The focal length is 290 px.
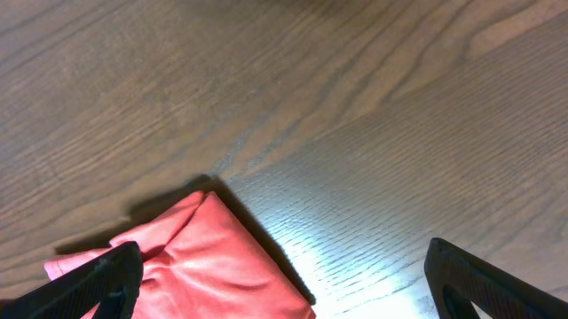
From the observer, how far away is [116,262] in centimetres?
8.1

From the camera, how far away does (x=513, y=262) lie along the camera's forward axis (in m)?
0.258

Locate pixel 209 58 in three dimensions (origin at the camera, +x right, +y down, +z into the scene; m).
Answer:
(-0.066, -0.091, 0.260)

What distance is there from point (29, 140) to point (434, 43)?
1.292 feet

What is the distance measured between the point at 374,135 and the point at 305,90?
73 mm

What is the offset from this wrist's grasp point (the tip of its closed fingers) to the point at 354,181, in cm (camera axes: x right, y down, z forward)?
(6.7, -1.4, 16.8)

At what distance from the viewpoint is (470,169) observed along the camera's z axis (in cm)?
25.1

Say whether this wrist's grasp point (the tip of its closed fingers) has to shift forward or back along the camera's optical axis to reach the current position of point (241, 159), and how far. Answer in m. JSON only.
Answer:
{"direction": "forward", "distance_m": 0.175}

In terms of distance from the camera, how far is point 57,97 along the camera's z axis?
0.915 feet

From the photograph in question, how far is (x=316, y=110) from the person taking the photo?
257mm

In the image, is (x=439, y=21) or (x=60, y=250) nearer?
(x=439, y=21)

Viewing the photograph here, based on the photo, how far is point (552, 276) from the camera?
25.7cm

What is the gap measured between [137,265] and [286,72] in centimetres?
20.3

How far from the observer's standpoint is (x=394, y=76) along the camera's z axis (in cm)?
24.7

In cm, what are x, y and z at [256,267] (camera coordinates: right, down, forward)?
(-2.4, 10.2, 27.0)

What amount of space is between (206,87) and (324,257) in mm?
195

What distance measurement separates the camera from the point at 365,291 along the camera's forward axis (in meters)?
0.276

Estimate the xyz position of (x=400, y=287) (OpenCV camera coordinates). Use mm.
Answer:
(113, 123, 272)

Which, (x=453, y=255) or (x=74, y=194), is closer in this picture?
(x=453, y=255)

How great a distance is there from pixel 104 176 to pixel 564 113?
1.376 ft

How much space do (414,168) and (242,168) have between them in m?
0.156

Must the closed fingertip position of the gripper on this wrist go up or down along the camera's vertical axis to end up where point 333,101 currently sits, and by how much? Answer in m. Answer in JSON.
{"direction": "up", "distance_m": 0.085}

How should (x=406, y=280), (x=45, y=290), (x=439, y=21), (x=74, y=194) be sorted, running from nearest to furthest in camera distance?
(x=45, y=290) → (x=439, y=21) → (x=406, y=280) → (x=74, y=194)

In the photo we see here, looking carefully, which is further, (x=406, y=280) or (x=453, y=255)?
(x=406, y=280)

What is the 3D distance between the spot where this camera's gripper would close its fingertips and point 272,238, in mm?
188

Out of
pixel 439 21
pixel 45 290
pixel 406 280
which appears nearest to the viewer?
pixel 45 290

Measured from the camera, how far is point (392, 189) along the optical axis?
260 millimetres
